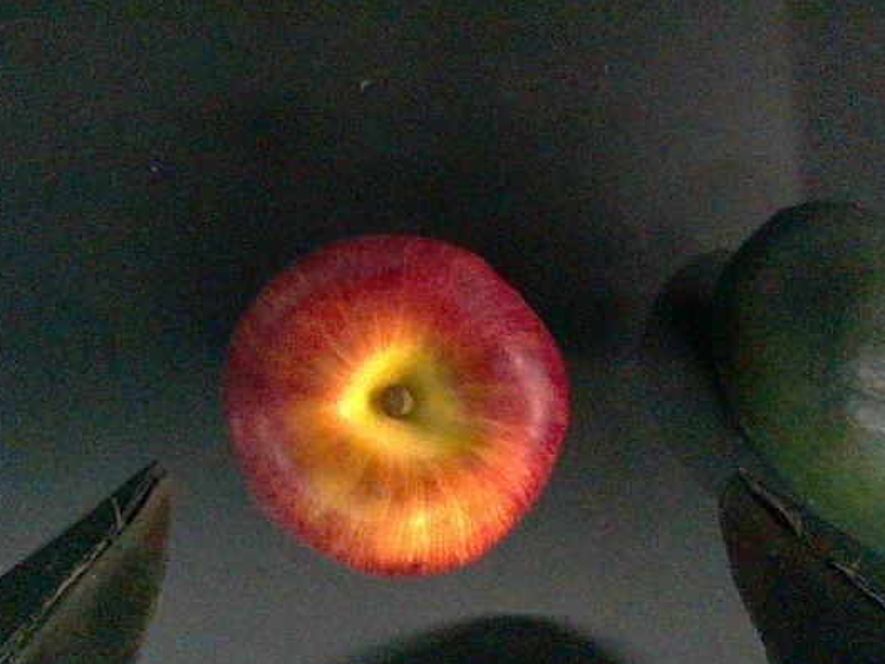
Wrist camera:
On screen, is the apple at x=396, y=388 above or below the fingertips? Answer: above
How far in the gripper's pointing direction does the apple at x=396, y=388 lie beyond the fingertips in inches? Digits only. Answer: 1.6
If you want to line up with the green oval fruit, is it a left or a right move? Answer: right
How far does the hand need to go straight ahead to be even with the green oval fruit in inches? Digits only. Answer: 2.8
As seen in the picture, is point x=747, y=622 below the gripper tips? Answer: yes
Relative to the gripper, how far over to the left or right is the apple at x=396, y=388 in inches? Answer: left by 0.3
